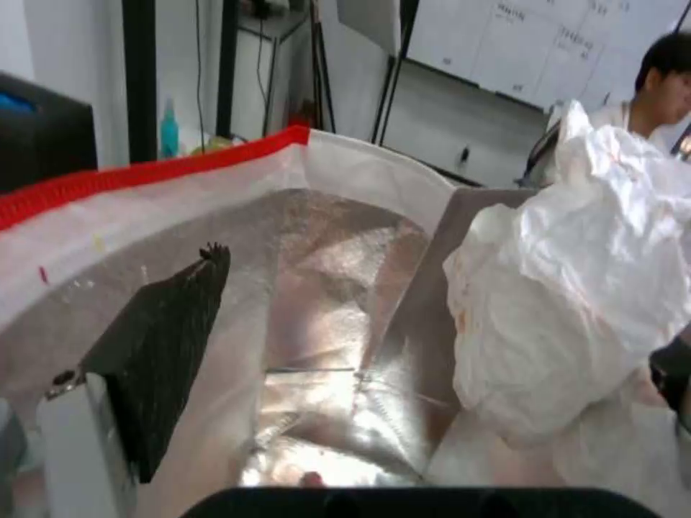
Looking through the camera, the point at 281,220 is about 21.5 cm away.
The point at 525,37 has a depth from the camera of 223.8 cm.
The distance between the lens and the point at 367,203 is 22.3 cm.
The actual distance between the point at 525,37 and the point at 5,138 is close to 257.6 cm.
As far as I can tell, the point at 5,138 is 46.1 cm from the camera.
